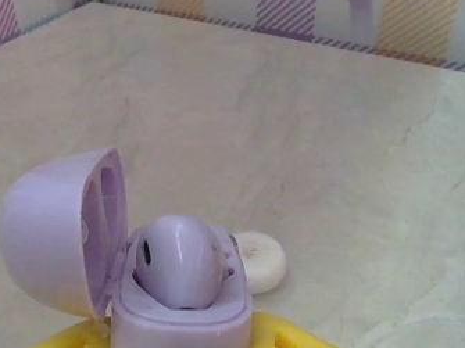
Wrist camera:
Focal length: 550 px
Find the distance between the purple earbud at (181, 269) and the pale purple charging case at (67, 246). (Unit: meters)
About 0.015 m, straight-line.

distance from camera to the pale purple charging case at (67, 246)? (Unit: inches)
2.7 in, roughly.

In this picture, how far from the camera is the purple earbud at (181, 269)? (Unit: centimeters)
Roughly 7.1 cm.

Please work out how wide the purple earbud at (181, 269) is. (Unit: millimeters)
It's about 12 mm across.

